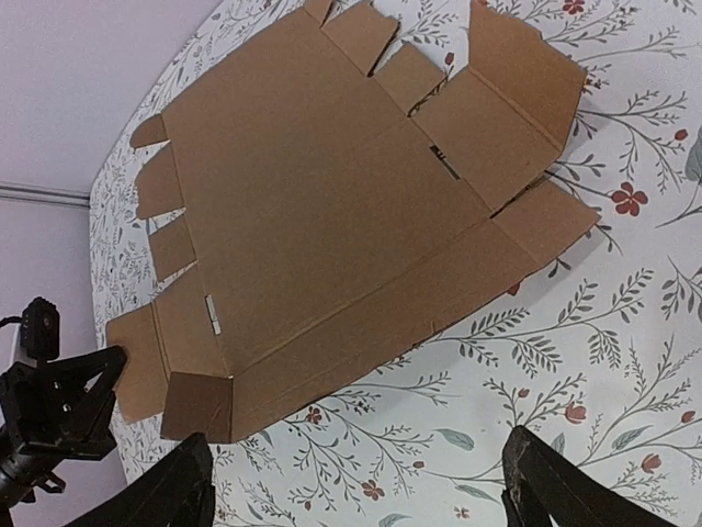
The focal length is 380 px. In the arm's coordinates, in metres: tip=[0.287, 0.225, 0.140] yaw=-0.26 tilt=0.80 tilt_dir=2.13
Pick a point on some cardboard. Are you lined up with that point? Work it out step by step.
Cardboard: pixel (364, 209)
Where the gripper would land if lowered vertically: (494, 367)
Offset right in the image ≈ -0.072 m
Offset up in the image ≈ 0.096 m
Image right, in the arm's axes = (cos(yaw), sin(yaw)) = (cos(-0.26), sin(-0.26)) = (0.966, -0.257)
Image up, in the arm's axes = (-sin(yaw), cos(yaw)) = (0.257, 0.966)
Move = offset right · image right + offset up · image up = -0.072 · (0.966, -0.257) + 0.096 · (0.257, 0.966) = (-0.045, 0.111) m
New position = tip + move = (0.287, 0.225) + (-0.045, 0.111) = (0.242, 0.336) m
Distance to move = √((-0.045)² + 0.111²) = 0.120 m
Lined up (within 0.02 m)? 0.120 ≥ 0.02, so no
